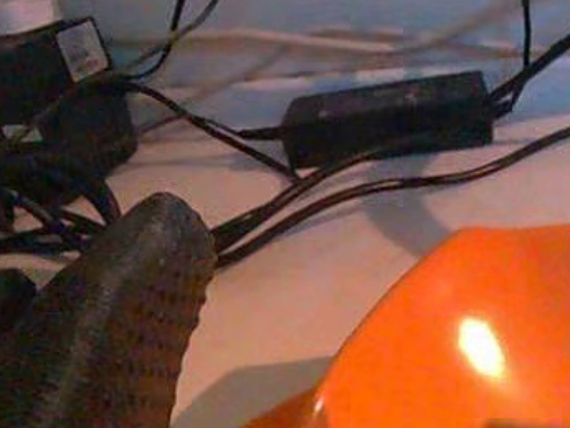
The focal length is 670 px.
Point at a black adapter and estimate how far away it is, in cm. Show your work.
Position in the image: (440, 113)
Opposite edges: (281, 134), (491, 106)
Apparent size = sqrt((491 - 281)^2 + (134 - 106)^2) = 212 px
Real size: about 13.0 cm
Depth = focal length * real size / apparent size = 670 * 13.0 / 212 = 41.1 cm
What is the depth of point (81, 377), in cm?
6.4
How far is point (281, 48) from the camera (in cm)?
45.9
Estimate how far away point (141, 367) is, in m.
0.075
